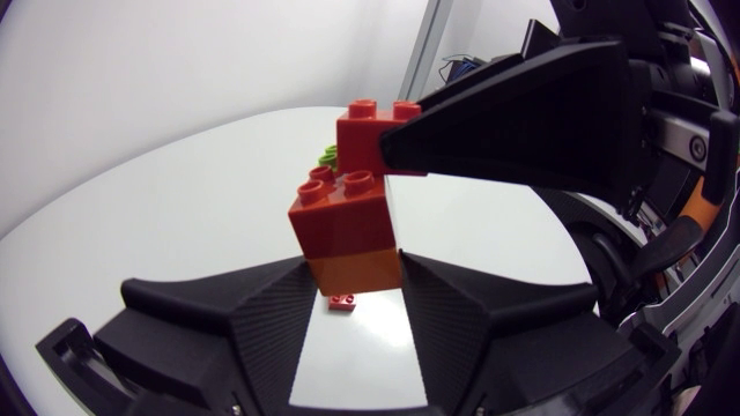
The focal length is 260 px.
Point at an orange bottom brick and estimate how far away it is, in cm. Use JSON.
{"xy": [365, 272], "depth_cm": 9.4}
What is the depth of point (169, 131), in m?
0.477
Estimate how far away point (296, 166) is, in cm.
50.6
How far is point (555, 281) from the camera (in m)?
0.400
